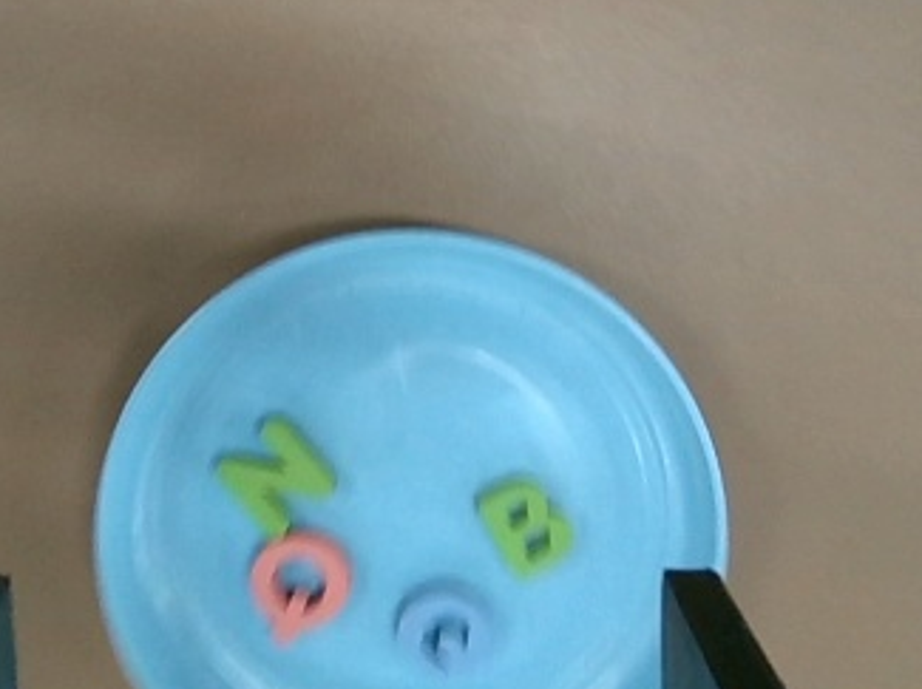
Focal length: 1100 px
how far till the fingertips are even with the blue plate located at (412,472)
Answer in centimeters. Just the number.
19.4
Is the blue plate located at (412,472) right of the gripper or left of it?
right
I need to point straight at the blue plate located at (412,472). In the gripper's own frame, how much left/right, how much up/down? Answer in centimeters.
1.4 to the right and 5.6 down
